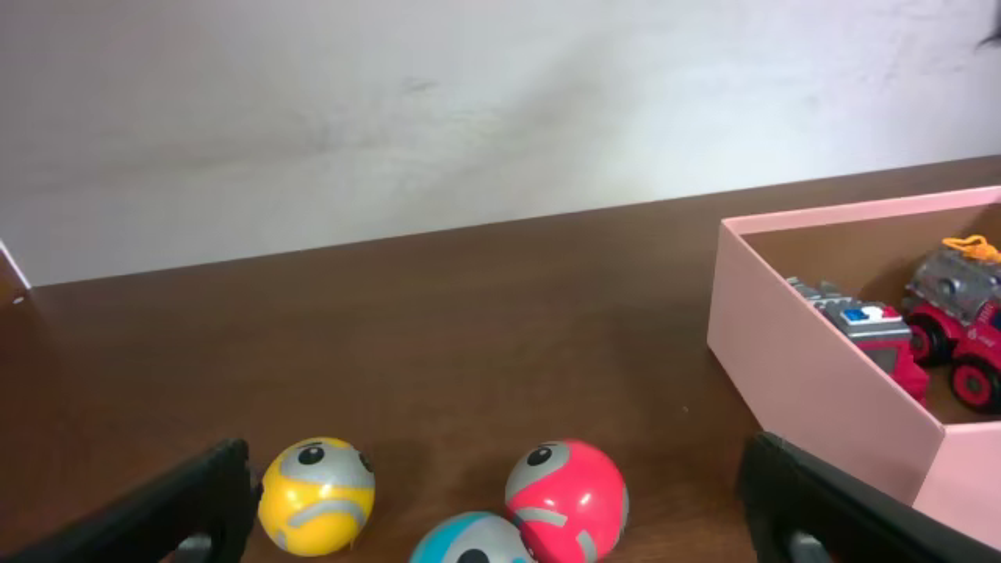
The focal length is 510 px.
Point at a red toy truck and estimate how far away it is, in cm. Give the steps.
Pixel: (954, 302)
Edge pixels: (952, 240), (952, 388)
Size in pixels = 388 - 240 = 148 px
Real size ≈ 9.4 cm
Distance = focal length × real size / size in pixels = 510 × 9.4 / 148 = 32.4 cm
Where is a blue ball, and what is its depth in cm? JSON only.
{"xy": [474, 538], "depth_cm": 20.3}
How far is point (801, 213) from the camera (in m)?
0.33
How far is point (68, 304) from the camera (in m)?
0.57
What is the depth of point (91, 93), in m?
0.53
